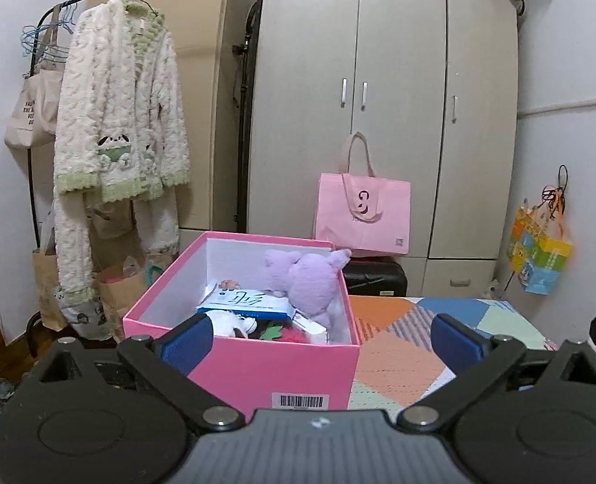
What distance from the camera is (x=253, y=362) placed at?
0.862 ft

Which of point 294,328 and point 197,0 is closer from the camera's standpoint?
point 294,328

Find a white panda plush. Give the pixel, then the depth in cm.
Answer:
[232, 323], 36.2 cm

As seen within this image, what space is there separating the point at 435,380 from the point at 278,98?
1.03m

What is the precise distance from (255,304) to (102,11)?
0.95 meters

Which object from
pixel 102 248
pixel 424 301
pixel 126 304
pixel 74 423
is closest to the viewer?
pixel 74 423

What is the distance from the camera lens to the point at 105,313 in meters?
1.08

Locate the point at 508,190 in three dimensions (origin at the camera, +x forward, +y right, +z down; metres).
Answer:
(1.210, 0.869, -0.215)

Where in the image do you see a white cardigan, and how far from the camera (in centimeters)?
(118, 138), 86.4 centimeters

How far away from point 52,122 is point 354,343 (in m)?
1.26

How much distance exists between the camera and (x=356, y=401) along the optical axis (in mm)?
340

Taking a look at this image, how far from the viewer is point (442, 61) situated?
1.07 meters

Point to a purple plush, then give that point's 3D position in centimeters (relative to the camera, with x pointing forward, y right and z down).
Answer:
(305,279), at (41.4, 0.9, 4.6)

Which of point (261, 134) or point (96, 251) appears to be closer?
point (261, 134)

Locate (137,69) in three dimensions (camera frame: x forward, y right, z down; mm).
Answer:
(905, -525, -547)

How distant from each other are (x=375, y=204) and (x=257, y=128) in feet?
1.60

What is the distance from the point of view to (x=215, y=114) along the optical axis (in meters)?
1.24

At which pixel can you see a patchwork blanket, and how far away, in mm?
(401,343), 456 mm

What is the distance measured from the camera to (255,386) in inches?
10.68

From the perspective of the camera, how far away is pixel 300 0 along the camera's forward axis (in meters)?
1.00

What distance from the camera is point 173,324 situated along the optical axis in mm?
390

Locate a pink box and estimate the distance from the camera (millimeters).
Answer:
(268,366), 263 millimeters

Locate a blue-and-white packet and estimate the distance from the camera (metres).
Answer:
[245,300], 0.437 metres
